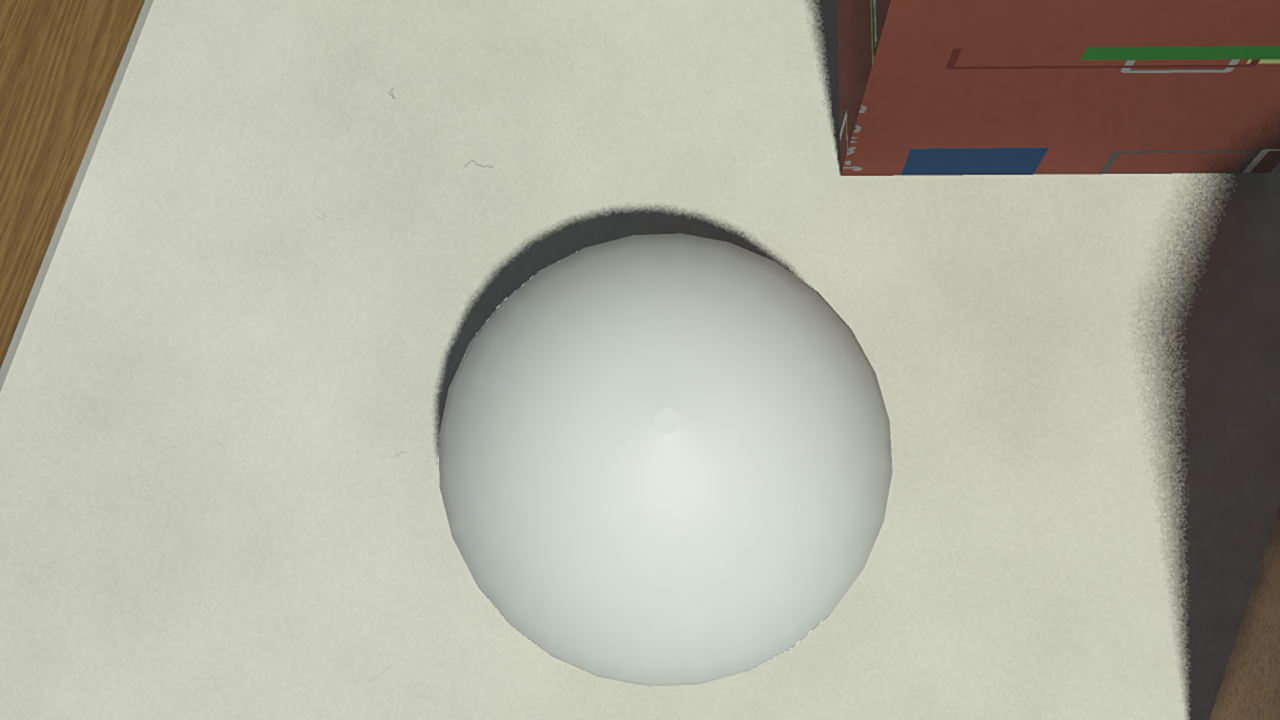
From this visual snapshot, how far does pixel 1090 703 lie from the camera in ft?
1.322

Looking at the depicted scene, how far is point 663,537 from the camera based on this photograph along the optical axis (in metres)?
0.345

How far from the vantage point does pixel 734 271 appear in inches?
14.18

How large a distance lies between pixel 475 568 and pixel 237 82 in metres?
0.104

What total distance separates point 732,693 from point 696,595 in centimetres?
5.9

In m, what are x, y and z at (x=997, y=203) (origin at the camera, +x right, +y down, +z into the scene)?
(0.059, -0.026, 0.419)

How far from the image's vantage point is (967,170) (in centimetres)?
41.6

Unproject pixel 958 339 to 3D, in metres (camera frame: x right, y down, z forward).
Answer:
(0.052, -0.003, 0.414)

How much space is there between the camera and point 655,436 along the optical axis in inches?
13.53

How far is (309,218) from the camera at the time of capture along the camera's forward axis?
1.373 ft

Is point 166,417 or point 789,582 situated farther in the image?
point 166,417

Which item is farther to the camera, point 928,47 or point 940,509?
point 940,509

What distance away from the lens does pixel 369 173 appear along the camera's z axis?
1.377 ft

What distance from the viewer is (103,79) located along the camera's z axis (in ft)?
4.458

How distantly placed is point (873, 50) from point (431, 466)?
104 millimetres

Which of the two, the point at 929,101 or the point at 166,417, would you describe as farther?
the point at 166,417

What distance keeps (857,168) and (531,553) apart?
0.323 ft
